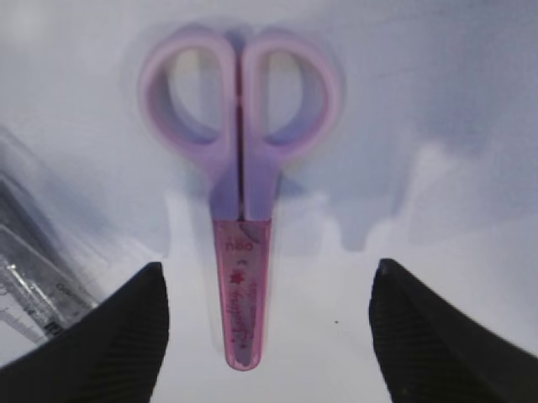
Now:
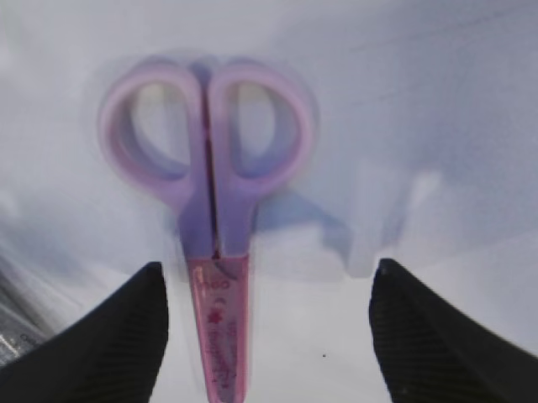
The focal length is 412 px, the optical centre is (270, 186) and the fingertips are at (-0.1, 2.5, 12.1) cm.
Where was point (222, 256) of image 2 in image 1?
[247, 219]
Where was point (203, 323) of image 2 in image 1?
[225, 283]
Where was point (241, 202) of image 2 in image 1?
[267, 168]
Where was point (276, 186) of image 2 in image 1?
[300, 155]
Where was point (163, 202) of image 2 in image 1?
[194, 165]
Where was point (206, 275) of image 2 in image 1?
[231, 236]
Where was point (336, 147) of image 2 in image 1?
[359, 118]
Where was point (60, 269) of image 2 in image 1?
[91, 226]
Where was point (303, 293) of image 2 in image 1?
[318, 261]
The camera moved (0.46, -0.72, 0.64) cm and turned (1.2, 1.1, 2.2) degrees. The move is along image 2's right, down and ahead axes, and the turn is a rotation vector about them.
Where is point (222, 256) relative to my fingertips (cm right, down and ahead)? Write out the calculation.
Match in image 1: (247, 219)
Lens distortion: small
Corrected for the turn = (247, 219) rotated by (-1.2, -1.1, -2.2) degrees = (240, 229)
Disparity in y = 229 - 256 = -27 px
Pixels from centre = 229 - 186 = 43 px
Depth = (focal length × move down - pixels from centre × move ahead) / disparity = (412 × (-0.72) - 43 × 0.64) / (-27) = (-296.64 - 27.52) / (-27) = -324.16 / (-27) = 12.0 cm
Right of the camera = (x - centre x) × depth / focal length = (222 - 270) × 12.0 / 412 = -1.4 cm
Down from the camera = (y - centre y) × depth / focal length = (256 - 186) × 12.0 / 412 = 2.0 cm
Offset = (right, down, depth) - fingertips = (-1.4, 2.0, 12.0) - (-0.1, 2.5, 12.1) = (-1.3, -0.5, -0.1) cm
Would the fingertips close on that exact spot? yes
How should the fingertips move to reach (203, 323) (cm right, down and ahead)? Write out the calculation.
Match in image 1: (225, 283)
Lens distortion: small
Corrected for the turn = (225, 283) rotated by (-1.2, -1.1, -2.2) degrees = (221, 294)
Disparity in y = 294 - 323 = -29 px
Pixels from centre = 294 - 186 = 108 px
Depth = (focal length × move down - pixels from centre × move ahead) / disparity = (412 × (-0.72) - 108 × 0.64) / (-29) = (-296.64 - 69.12) / (-29) = -365.76 / (-29) = 12.6 cm
Right of the camera = (x - centre x) × depth / focal length = (203 - 270) × 12.6 / 412 = -2.0 cm
Down from the camera = (y - centre y) × depth / focal length = (323 - 186) × 12.6 / 412 = 4.2 cm
Offset = (right, down, depth) - fingertips = (-2.0, 4.2, 12.6) - (-0.1, 2.5, 12.1) = (-1.9, 1.7, 0.5) cm
Would the fingertips close on that exact spot? maybe
